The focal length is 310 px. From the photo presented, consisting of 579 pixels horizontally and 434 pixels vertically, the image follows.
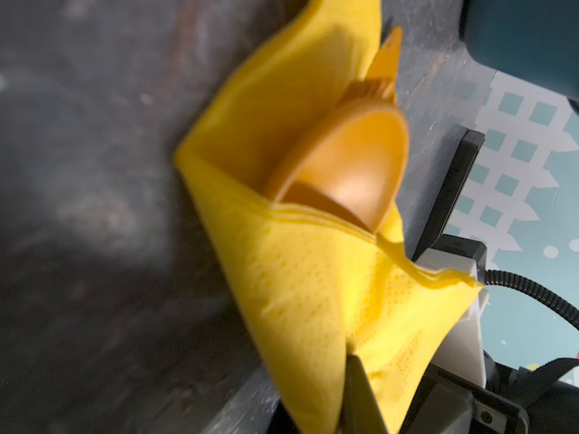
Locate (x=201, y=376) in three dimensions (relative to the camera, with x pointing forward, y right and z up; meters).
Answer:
(0.072, -0.019, -0.033)

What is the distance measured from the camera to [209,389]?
0.078m

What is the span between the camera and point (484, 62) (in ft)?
0.445

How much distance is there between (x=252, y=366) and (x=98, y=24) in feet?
0.287

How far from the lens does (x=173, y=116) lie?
0.039 m

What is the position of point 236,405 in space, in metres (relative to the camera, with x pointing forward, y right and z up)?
(0.098, -0.015, -0.053)

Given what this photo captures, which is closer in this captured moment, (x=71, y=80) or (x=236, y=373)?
(x=71, y=80)

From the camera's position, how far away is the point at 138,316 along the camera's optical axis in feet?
0.161

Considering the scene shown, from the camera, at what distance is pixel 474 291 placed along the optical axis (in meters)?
0.118

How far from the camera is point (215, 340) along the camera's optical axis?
2.78 inches

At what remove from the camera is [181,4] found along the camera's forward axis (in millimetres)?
33

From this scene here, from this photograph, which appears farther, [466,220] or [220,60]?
[466,220]

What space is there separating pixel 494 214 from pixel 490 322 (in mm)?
206

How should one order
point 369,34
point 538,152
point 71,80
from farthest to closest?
point 538,152, point 369,34, point 71,80

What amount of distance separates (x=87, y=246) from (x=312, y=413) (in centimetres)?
5.7

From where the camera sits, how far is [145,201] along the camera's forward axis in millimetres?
41

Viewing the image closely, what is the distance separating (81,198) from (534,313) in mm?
701

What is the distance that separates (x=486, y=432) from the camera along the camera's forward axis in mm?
170

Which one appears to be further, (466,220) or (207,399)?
(466,220)

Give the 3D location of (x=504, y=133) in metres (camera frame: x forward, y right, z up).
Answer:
(0.482, 0.373, 0.136)

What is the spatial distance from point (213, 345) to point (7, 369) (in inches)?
1.50

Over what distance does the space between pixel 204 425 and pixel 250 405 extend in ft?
0.093

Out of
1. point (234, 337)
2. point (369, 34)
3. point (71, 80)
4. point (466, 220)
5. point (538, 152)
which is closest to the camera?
point (71, 80)
